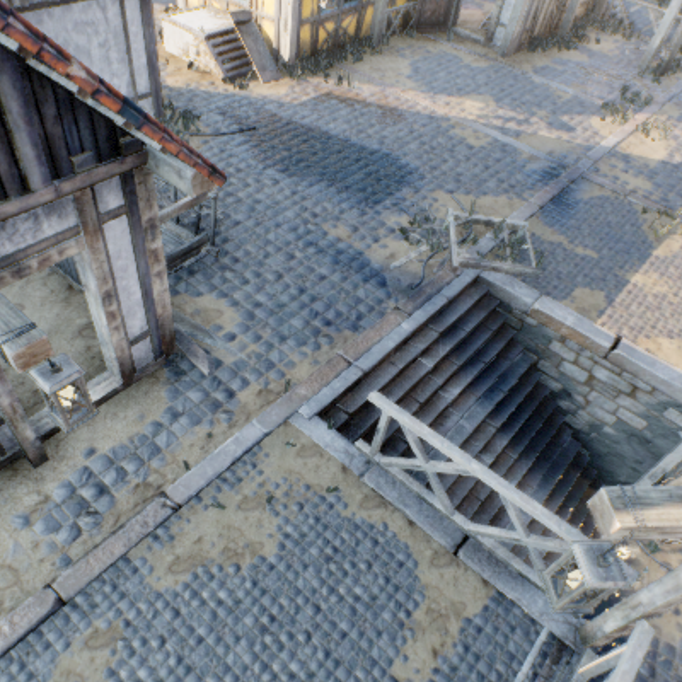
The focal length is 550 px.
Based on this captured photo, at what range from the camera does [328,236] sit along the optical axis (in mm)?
9897

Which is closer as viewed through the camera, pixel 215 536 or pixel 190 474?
pixel 215 536

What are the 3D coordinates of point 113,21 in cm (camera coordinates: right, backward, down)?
(-408, -1004, -561)

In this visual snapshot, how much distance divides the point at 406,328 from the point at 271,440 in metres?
2.93

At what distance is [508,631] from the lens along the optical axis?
5.48 m

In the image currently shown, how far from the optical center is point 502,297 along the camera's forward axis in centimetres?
969

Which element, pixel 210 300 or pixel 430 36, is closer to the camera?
pixel 210 300

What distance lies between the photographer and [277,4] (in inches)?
541

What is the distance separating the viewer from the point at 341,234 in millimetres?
9995

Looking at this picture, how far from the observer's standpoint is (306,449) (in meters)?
6.70

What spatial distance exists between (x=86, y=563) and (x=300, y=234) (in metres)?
6.44

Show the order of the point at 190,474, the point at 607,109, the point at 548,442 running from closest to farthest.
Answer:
the point at 190,474 < the point at 548,442 < the point at 607,109

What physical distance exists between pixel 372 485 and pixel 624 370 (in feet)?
16.2

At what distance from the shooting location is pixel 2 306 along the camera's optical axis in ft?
12.0

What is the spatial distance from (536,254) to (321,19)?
8812 millimetres

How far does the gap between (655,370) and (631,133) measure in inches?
336

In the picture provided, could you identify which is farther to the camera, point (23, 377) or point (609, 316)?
point (609, 316)

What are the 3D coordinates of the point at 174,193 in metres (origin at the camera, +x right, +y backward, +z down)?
(-2.74, -8.99, -2.35)

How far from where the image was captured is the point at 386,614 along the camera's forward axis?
5418 millimetres

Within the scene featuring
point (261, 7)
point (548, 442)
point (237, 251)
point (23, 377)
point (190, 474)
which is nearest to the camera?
point (190, 474)

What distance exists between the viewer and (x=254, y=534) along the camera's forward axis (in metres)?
5.81

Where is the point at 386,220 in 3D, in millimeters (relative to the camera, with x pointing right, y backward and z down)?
(795, -10477, -2178)

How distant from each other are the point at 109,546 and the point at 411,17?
1766cm
